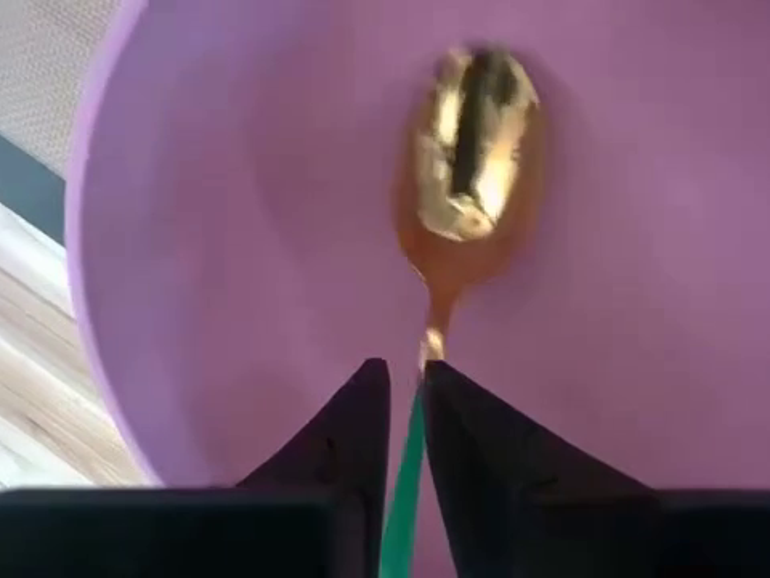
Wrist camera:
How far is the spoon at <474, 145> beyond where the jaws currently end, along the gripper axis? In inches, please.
0.8 inches in the pointing direction.

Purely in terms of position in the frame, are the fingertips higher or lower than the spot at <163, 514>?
The fingertips are higher in the frame.

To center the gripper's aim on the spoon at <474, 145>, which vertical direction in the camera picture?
Move the hand up.

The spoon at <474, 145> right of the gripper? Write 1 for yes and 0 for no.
1

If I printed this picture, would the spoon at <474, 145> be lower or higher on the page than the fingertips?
The spoon at <474, 145> is higher in the picture.

